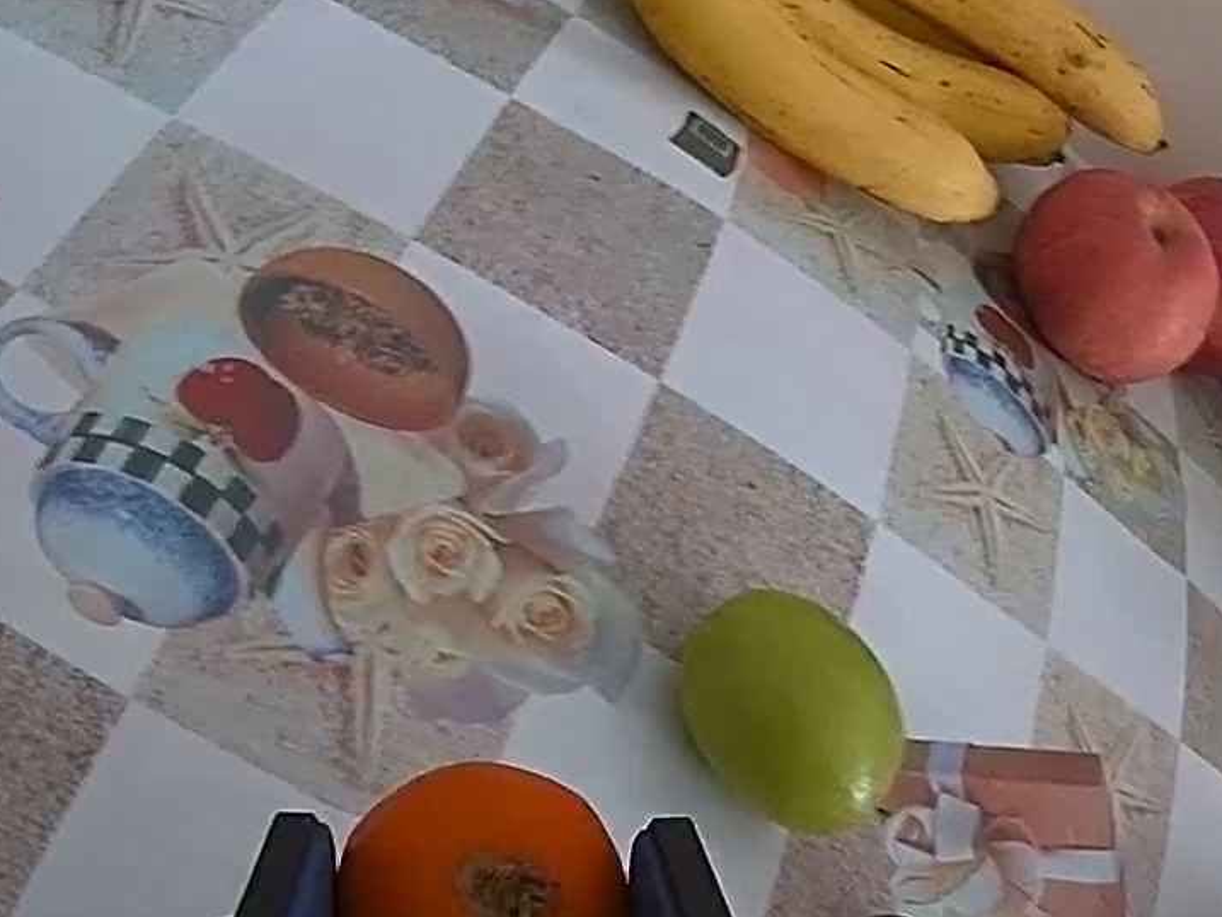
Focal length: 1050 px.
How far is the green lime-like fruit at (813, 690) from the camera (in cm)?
20.2
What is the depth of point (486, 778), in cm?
12.1
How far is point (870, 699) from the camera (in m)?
0.189
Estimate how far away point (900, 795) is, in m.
0.225
